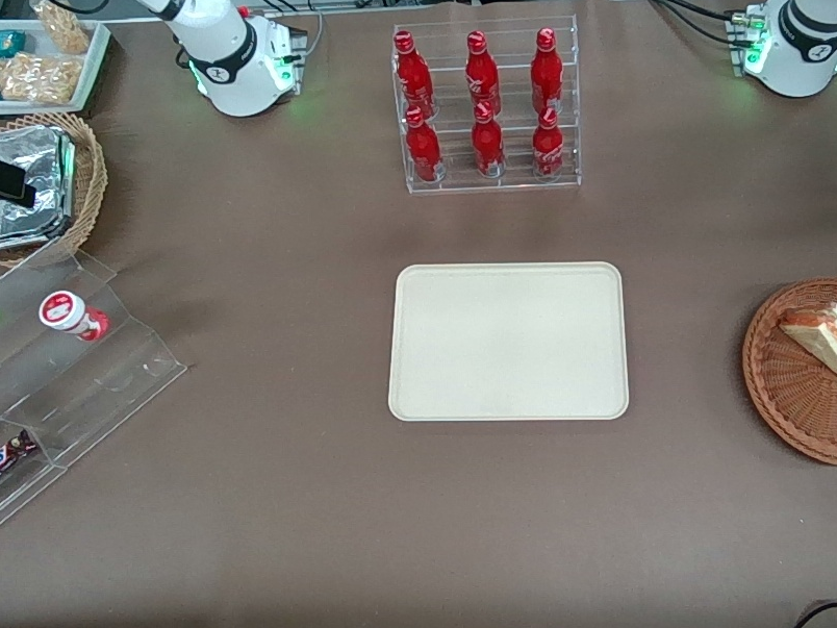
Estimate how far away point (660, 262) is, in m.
1.153
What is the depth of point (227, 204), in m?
1.238
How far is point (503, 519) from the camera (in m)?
1.010
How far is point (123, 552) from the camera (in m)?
1.015
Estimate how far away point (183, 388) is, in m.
1.107
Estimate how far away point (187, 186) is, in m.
1.255
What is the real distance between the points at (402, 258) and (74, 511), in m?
0.627
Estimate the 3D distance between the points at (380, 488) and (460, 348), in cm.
24.7
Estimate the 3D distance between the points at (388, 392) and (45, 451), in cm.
54.5
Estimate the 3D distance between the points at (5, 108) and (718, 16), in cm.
136.9
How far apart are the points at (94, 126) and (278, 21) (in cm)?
40.5
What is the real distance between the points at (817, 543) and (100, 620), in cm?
102.9
